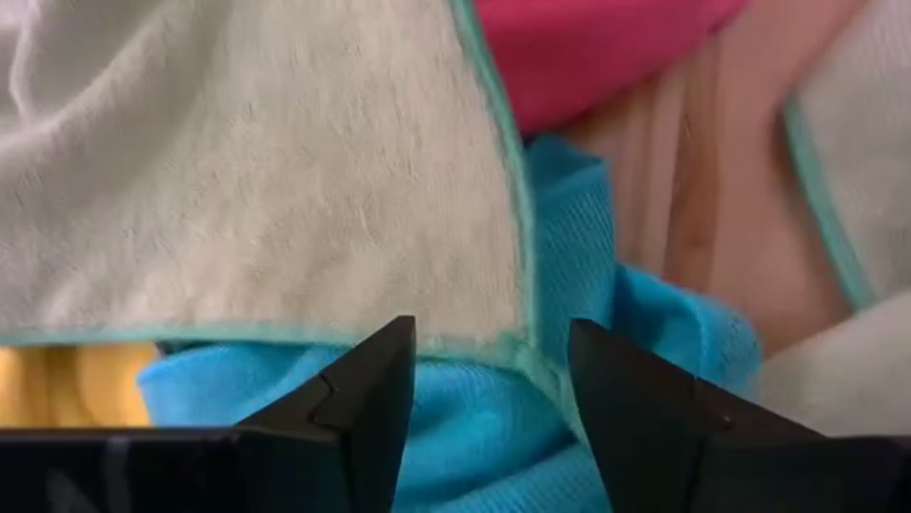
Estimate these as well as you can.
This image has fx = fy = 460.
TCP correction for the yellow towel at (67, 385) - Left by 18.2 centimeters / down by 6.4 centimeters
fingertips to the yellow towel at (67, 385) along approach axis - 7.2 centimeters
